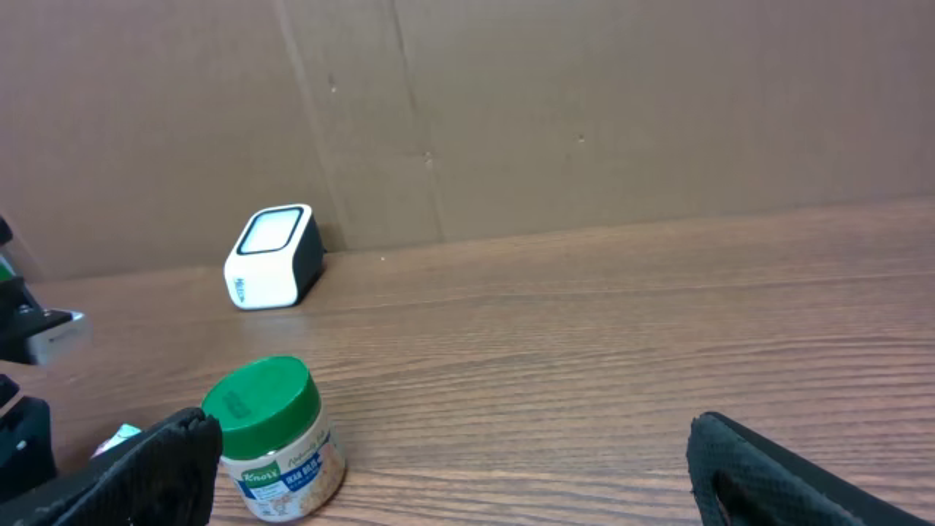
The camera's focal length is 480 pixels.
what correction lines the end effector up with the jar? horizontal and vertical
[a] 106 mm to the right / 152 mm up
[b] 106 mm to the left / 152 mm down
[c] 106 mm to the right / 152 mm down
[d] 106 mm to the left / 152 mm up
b
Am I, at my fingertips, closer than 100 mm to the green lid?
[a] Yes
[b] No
b
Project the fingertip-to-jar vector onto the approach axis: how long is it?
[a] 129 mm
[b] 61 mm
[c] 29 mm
a
